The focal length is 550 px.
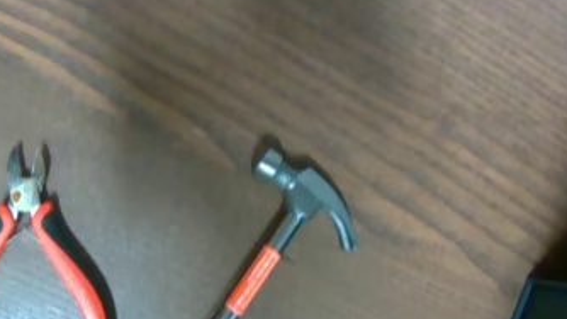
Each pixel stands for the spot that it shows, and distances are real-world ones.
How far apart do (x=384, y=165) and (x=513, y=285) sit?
0.101 metres

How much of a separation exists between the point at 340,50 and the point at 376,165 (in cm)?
6.4

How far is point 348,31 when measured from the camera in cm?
30.3

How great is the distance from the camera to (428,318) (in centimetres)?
29.9

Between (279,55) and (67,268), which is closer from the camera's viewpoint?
(67,268)

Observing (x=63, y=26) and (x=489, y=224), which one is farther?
(x=489, y=224)

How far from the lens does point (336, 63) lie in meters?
0.299

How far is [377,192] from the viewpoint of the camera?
0.298 m

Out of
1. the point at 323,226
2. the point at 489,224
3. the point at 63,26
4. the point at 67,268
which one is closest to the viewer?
the point at 67,268

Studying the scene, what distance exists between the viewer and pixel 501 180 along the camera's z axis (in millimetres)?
320

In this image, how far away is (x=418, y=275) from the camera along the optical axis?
0.984 ft

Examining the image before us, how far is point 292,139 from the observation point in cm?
28.8

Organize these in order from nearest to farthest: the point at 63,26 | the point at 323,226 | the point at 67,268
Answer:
the point at 67,268, the point at 63,26, the point at 323,226

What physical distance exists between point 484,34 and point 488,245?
117 mm

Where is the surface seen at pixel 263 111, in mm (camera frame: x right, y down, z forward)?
(-11, -24, 285)

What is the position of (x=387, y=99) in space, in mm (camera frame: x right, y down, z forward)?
(55, -32, 305)

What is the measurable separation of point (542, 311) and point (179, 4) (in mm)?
246

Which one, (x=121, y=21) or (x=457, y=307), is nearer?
(x=121, y=21)

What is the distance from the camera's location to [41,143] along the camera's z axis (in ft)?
0.829

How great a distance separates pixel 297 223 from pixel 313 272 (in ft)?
0.095

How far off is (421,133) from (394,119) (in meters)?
0.017

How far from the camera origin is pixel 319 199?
0.277 m

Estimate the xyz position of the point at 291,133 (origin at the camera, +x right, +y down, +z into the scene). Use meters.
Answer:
(0.003, -0.013, 0.288)
